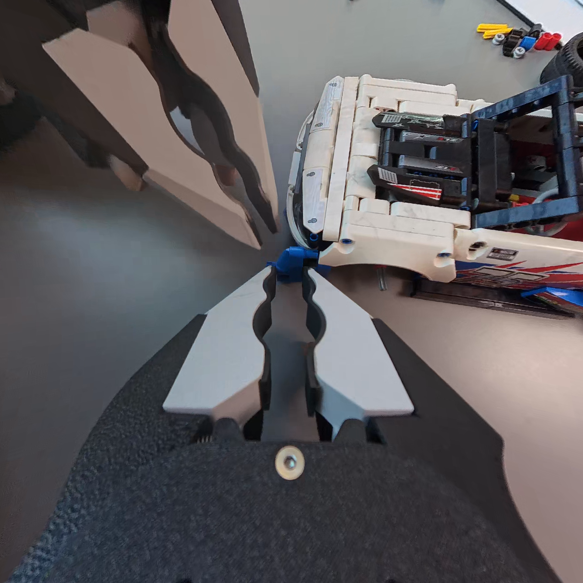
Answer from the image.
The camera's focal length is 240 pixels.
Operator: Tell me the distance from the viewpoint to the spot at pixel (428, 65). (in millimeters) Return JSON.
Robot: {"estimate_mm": 203}
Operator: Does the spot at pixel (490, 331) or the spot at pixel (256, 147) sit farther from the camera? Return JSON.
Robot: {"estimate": "spot at pixel (490, 331)"}
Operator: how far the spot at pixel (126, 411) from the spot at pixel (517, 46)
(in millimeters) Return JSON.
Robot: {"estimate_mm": 361}
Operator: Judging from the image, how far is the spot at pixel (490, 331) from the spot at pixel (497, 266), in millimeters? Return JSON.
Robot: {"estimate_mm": 52}
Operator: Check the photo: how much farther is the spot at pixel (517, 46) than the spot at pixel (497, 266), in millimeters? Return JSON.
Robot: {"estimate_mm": 78}
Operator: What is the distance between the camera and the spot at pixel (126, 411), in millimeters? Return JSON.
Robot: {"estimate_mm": 62}
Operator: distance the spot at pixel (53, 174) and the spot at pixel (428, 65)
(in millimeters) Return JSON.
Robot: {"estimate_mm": 309}
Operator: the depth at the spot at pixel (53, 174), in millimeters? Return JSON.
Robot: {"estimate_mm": 182}
